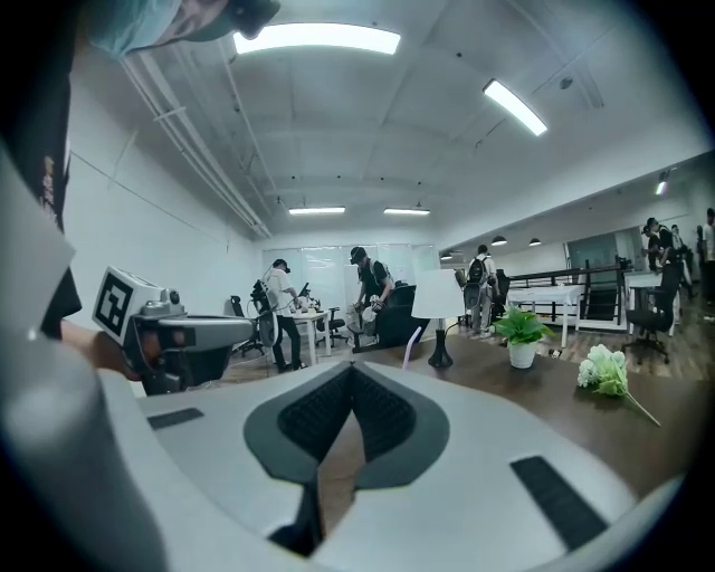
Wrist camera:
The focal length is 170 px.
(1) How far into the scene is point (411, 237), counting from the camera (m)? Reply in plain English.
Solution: Depth: 5.10 meters.
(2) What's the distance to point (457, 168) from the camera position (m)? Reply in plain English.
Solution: I'd say 3.28 meters.
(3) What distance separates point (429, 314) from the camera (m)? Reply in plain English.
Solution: Roughly 0.57 meters from the viewpoint.
